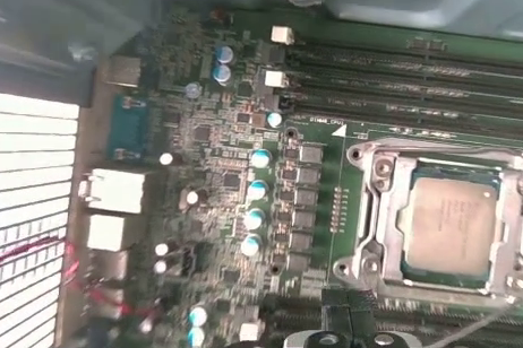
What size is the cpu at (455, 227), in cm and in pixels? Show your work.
Actual span ≈ 4.6 cm
Edges: (397, 220), (494, 233)
Span in pixels = sqrt((494 - 397)^2 + (233 - 220)^2) = 98 px
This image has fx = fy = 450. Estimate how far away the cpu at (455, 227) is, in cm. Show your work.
Depth = focal length * actual span / span in pixels = 450 * 4.6 / 98 = 21.1 cm
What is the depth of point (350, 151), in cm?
21.9
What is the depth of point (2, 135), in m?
0.14
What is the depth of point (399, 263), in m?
0.21
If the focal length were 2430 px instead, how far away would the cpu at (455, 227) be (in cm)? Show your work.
Depth = focal length * actual span / span in pixels = 2430 * 4.6 / 98 = 114.1 cm
